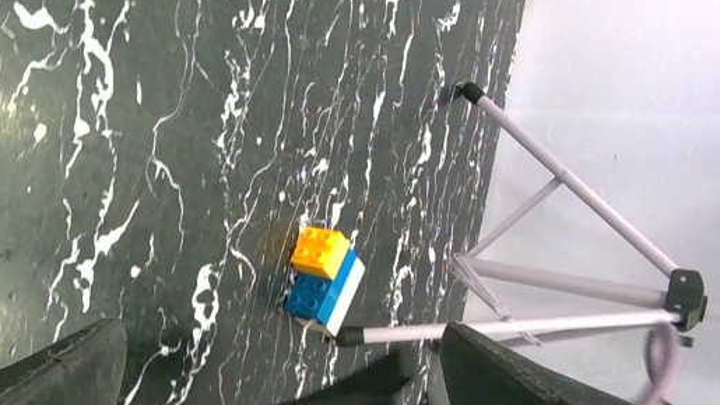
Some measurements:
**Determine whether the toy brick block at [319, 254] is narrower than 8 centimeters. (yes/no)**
yes

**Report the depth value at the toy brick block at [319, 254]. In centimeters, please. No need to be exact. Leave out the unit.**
41

